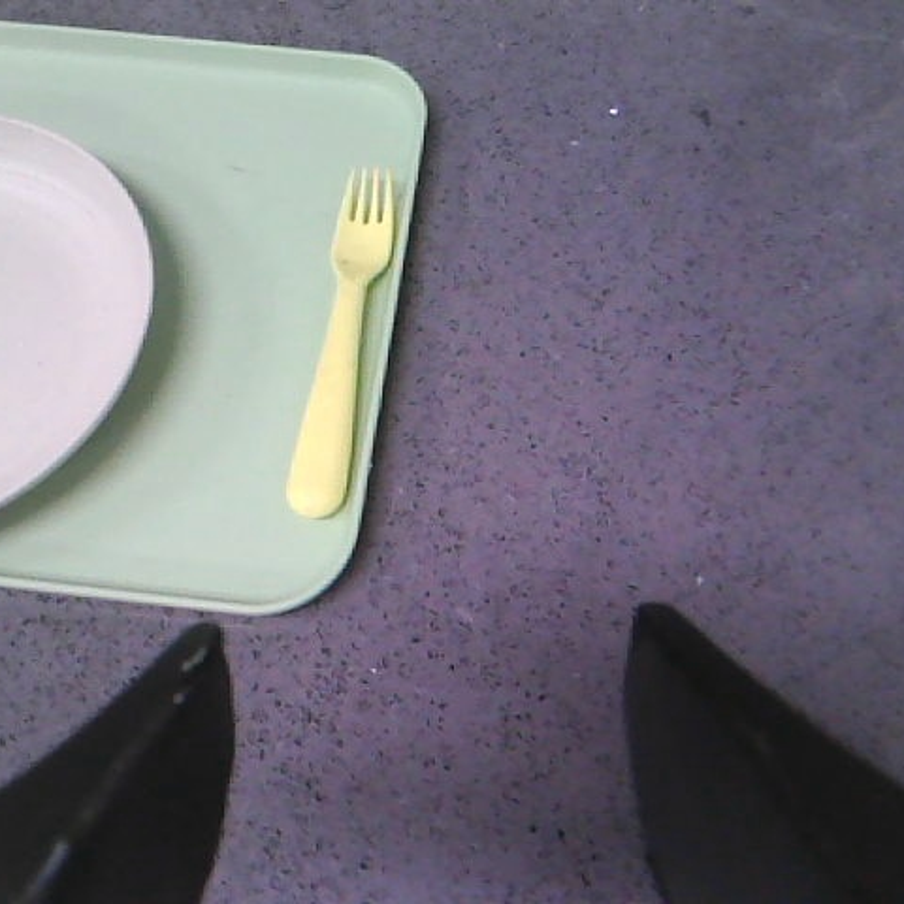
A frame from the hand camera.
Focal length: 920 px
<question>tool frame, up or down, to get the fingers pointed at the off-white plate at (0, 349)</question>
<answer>down</answer>
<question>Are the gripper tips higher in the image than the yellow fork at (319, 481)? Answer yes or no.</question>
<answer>No.</answer>
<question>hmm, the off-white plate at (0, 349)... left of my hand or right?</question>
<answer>left</answer>
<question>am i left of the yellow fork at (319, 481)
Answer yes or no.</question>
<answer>No.</answer>
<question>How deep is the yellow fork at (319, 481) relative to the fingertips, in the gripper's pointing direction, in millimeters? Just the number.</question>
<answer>219</answer>
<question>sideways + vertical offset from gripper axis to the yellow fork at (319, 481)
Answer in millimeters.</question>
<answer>44 left / 68 down</answer>
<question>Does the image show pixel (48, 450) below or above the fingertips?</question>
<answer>Above.</answer>
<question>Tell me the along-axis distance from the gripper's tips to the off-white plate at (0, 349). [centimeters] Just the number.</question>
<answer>26.3</answer>
